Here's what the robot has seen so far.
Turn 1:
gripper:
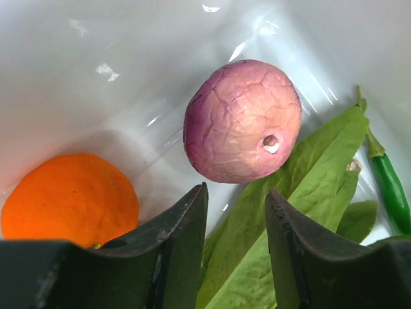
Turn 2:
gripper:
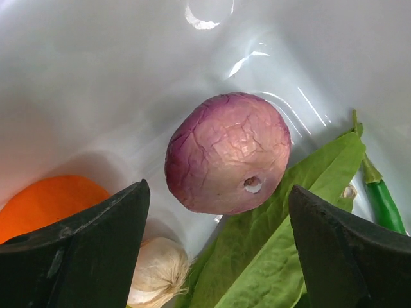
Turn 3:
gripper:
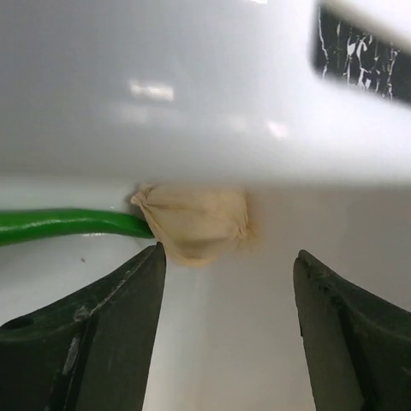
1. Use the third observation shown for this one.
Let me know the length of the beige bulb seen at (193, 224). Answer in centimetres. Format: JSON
{"answer_cm": 5.3}
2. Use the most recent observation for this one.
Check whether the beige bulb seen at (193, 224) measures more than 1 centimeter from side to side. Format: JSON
{"answer": true}
